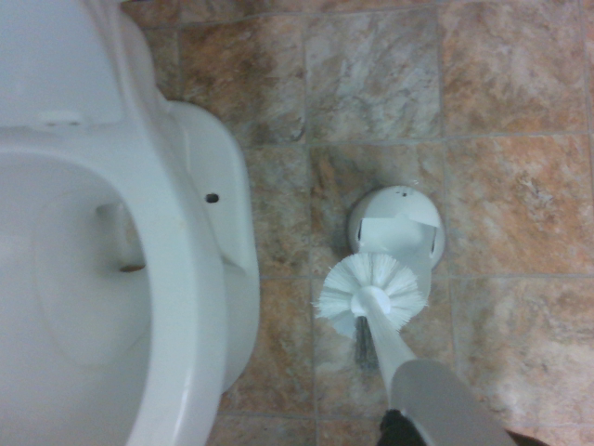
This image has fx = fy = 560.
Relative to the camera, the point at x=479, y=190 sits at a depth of 81 cm.
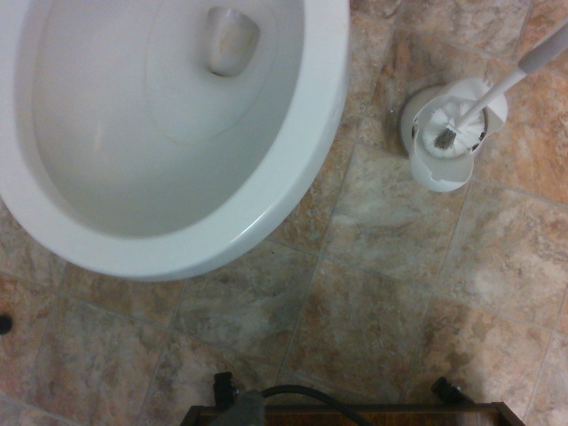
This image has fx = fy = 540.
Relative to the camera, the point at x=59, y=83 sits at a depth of 62 cm.
